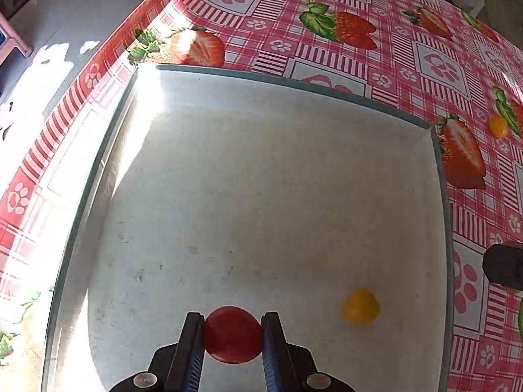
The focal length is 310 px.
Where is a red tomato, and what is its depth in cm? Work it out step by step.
Location: (231, 333)
Endpoints: (232, 306), (232, 363)
Span in the image = 363 - 306 = 57 px
Real span ≈ 2.2 cm
Depth = focal length · real span / span in the image = 310 · 2.2 / 57 = 12.0 cm
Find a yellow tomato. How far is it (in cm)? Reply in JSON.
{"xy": [362, 308], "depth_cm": 15.5}
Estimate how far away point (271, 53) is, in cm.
23.5
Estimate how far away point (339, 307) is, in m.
0.170
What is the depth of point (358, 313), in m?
0.155
